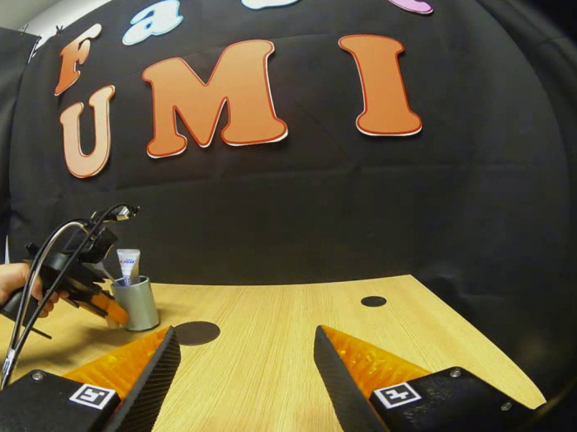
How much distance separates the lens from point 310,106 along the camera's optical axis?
51.6 centimetres

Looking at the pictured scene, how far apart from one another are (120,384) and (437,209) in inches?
24.81

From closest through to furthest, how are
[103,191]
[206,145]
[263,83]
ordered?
1. [263,83]
2. [206,145]
3. [103,191]

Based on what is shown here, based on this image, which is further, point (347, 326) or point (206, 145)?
point (206, 145)

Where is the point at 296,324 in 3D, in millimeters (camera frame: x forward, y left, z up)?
(418, -20, -210)

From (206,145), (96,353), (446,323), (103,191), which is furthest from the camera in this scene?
(103,191)

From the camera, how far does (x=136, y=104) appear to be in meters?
0.560

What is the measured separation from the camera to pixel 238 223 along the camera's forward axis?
0.602 metres

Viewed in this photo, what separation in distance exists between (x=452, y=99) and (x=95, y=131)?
3.170ft

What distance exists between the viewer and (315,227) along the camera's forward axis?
58.4cm

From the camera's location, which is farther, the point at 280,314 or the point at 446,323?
the point at 280,314

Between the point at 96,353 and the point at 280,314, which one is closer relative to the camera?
the point at 96,353

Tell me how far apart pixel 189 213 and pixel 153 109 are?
32.5 centimetres

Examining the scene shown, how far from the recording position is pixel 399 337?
341mm

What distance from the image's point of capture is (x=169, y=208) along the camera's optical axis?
613 millimetres

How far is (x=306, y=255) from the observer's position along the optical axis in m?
0.603

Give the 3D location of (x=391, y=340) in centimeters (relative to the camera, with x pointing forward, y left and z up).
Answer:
(33.9, -16.5, -20.9)

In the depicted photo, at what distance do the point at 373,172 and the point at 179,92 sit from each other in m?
0.499

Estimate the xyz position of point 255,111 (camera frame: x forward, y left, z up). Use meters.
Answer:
(0.530, 0.064, 0.258)

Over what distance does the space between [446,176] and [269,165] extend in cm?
40.4

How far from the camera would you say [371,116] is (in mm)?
504

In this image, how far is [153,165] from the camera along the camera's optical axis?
23.28 inches

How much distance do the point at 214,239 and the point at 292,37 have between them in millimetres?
591
